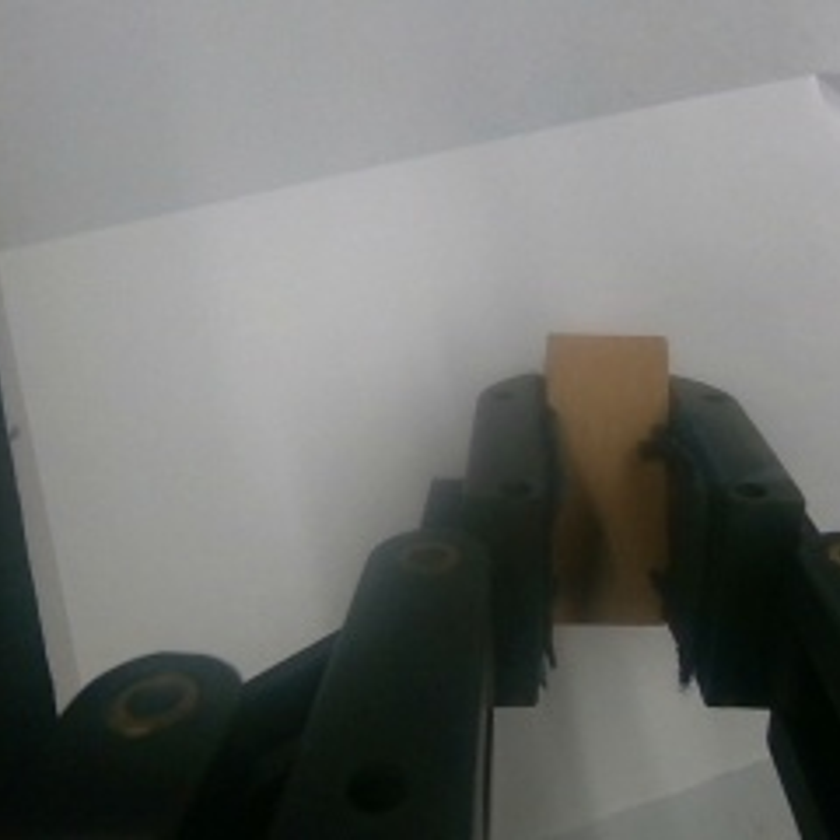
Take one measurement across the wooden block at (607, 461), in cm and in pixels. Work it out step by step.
Actual span ≈ 3.4 cm
Endpoints: (607, 337), (607, 621)
Apparent span = 621 - 337 = 284 px
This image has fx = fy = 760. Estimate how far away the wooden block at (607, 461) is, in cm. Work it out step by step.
Depth = focal length · actual span / apparent span = 760 · 3.4 / 284 = 9.1 cm
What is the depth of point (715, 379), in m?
0.119
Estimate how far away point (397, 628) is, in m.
0.063
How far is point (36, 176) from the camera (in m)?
0.116
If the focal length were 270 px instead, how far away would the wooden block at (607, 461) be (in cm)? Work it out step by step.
Depth = focal length · actual span / apparent span = 270 · 3.4 / 284 = 3.2 cm
